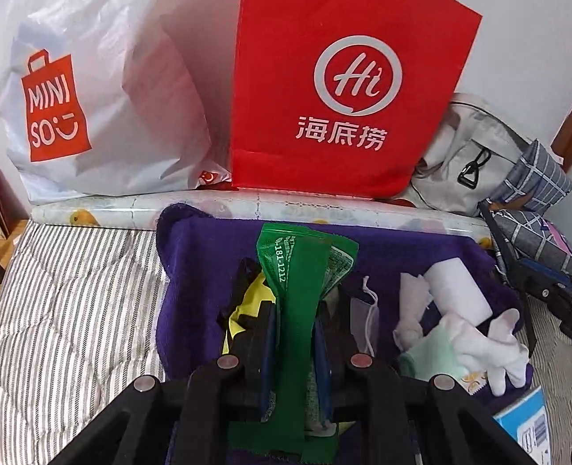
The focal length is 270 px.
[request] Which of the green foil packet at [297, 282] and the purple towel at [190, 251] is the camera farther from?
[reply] the purple towel
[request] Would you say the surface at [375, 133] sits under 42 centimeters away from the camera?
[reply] yes
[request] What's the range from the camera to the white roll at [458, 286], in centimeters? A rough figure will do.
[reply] 24 centimeters
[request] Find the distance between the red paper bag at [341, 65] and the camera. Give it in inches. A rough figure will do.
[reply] 8 inches
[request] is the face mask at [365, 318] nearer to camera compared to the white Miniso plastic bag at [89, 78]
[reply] no
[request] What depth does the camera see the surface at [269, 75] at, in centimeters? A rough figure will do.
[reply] 21 centimeters
